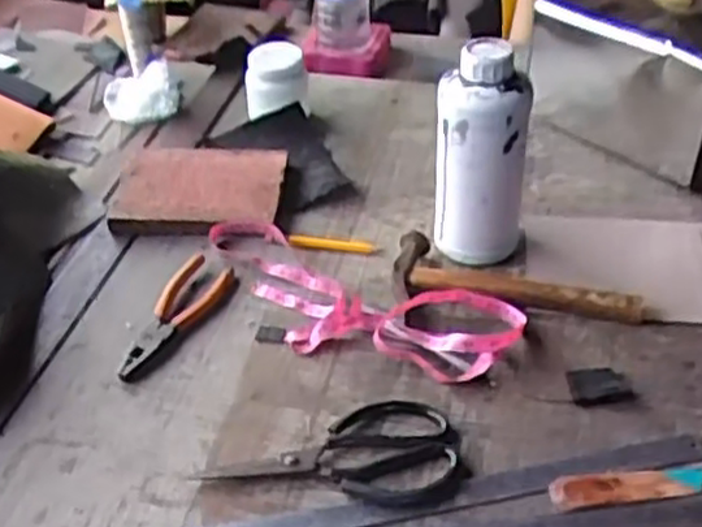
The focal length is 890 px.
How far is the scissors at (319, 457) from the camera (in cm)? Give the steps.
Edge pixels: (196, 476), (470, 476)
Actual span across the view: about 22.2 cm
Span in the image = 470 - 196 = 274 px
Depth = focal length * actual span / span in the image = 890 * 22.2 / 274 = 72.1 cm
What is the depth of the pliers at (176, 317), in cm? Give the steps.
Edge pixels: (229, 267), (121, 381)
Actual span across the view: about 14.8 cm
Span in the image = sqrt((229 - 121)^2 + (381 - 267)^2) = 157 px
Depth = focal length * actual span / span in the image = 890 * 14.8 / 157 = 83.9 cm
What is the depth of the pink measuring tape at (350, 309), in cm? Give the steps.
Edge pixels: (209, 237), (520, 339)
Actual span across the view: about 31.3 cm
Span in the image = sqrt((520 - 209)^2 + (339 - 237)^2) = 327 px
Depth = focal length * actual span / span in the image = 890 * 31.3 / 327 = 85.2 cm
